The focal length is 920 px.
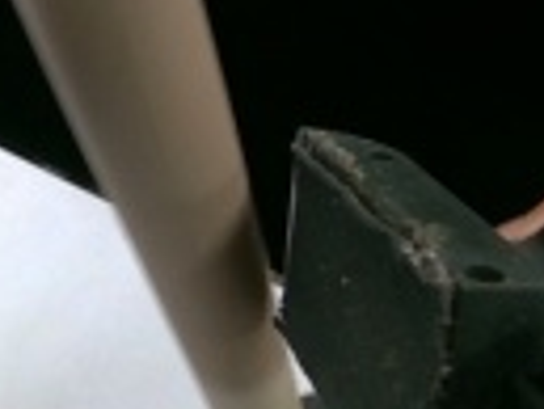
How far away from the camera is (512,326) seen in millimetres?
80

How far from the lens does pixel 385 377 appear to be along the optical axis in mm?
89

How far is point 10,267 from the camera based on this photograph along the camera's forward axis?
0.413m

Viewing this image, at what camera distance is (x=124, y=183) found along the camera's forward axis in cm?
10.6

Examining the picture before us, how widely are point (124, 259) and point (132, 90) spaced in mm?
373

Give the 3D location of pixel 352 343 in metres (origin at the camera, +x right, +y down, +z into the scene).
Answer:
(0.007, 0.013, 0.095)

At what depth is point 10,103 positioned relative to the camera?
3.883 feet

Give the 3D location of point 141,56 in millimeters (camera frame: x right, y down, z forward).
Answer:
(-11, -12, 77)

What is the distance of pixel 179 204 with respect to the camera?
10.9 centimetres

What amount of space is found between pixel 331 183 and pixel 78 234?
0.364 metres

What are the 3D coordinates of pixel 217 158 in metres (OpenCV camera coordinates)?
(-0.007, -0.005, 0.109)

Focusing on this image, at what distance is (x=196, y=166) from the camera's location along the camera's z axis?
0.350ft

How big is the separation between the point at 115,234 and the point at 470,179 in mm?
666

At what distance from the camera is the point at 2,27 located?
113.4cm

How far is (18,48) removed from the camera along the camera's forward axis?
1143mm
